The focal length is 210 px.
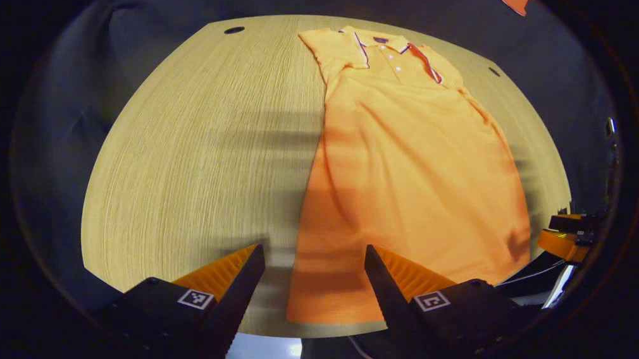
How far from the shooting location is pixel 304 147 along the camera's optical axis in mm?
220

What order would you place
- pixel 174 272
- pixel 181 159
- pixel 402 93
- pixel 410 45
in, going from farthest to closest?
1. pixel 410 45
2. pixel 402 93
3. pixel 181 159
4. pixel 174 272

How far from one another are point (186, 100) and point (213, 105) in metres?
0.056

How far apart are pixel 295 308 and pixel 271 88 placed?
30.1 centimetres

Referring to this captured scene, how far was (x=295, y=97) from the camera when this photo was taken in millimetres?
250

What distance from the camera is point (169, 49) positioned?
34.6 centimetres

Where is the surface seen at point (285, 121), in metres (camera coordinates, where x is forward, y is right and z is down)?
(0.232, -0.042, -0.080)

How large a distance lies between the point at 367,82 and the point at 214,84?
23.9 centimetres

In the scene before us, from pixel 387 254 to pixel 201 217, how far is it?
175 millimetres

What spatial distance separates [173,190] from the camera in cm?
18.3

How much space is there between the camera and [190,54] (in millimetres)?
294

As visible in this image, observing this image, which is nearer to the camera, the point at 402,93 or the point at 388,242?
the point at 388,242

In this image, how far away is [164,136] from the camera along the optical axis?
0.680 feet

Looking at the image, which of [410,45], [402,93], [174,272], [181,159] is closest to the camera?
[174,272]

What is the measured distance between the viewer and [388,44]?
33.4 cm

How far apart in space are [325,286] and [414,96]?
0.312 metres

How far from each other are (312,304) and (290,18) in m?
0.689

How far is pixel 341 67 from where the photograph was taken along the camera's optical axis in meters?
0.276

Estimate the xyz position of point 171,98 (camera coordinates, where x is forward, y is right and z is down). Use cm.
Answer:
(23.5, -23.8, -14.2)

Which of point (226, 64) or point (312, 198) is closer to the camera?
point (312, 198)

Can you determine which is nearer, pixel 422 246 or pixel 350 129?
pixel 422 246

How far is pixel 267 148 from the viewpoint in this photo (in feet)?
0.706

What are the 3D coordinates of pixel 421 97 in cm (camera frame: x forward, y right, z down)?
(26.7, 16.2, -14.5)
